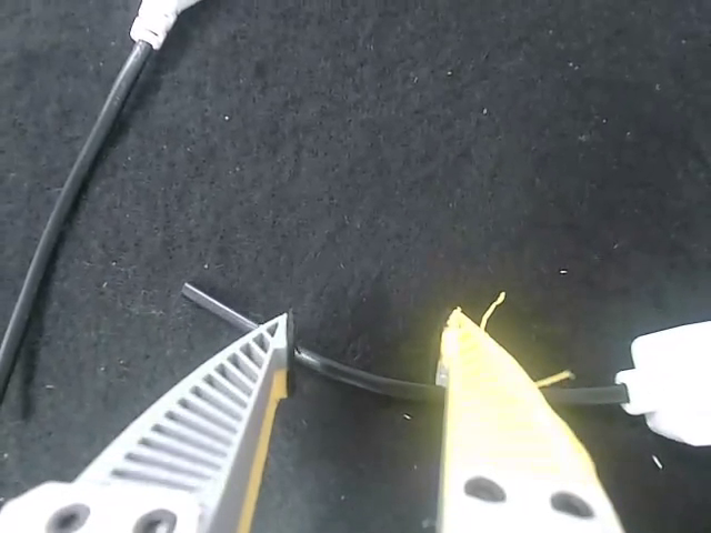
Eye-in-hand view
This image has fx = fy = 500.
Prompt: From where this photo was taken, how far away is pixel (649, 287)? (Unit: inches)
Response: about 5.9 inches

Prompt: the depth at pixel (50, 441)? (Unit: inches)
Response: about 5.9 inches

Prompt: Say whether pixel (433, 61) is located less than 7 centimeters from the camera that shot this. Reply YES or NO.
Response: NO

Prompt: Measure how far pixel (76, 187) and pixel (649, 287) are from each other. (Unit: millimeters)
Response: about 180 millimeters

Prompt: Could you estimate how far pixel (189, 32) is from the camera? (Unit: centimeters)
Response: about 17.5 centimeters

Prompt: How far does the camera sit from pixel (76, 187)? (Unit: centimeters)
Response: about 16.4 centimeters

